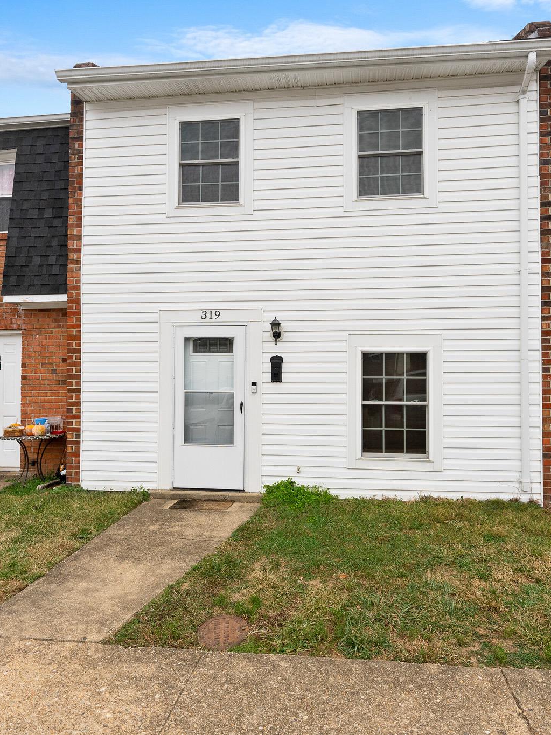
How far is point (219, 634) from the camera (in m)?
3.166
